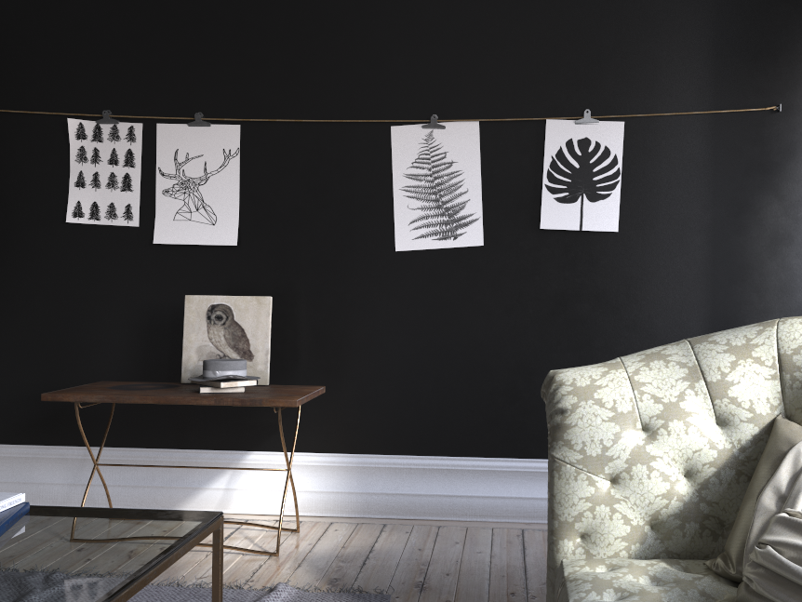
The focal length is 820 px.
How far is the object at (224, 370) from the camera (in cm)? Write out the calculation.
Endpoints: (193, 380), (256, 377)
True size ≈ 29.5 cm
Apparent size = √((256 - 193)² + (380 - 377)²) = 63 px
Depth = focal length × true size / apparent size = 820 × 29.5 / 63 = 384.0 cm
